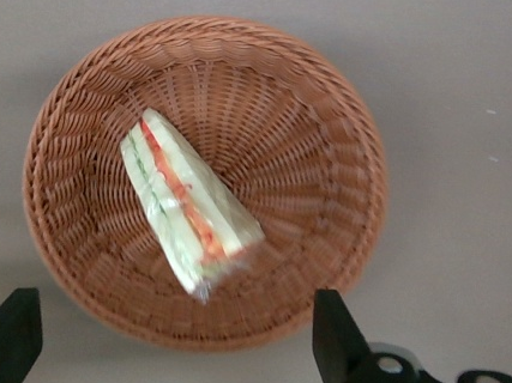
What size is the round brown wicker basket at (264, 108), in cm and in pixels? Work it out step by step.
True span ≈ 28.8 cm
Edge pixels: (24, 183), (385, 183)
Apparent span = 385 - 24 = 361 px
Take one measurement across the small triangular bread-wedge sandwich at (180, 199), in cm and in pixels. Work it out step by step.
True span ≈ 6.1 cm
Edge pixels: (151, 225), (213, 172)
Apparent span = √((213 - 151)² + (225 - 172)²) = 82 px
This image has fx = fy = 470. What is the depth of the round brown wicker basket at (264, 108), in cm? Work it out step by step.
Distance = focal length · true span / apparent span = 470 · 28.8 / 361 = 37.5 cm
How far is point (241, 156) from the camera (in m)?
0.409
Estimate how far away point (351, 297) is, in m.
0.469
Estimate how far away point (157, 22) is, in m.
0.336
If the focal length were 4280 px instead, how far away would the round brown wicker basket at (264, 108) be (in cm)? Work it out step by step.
Distance = focal length · true span / apparent span = 4280 · 28.8 / 361 = 341.5 cm
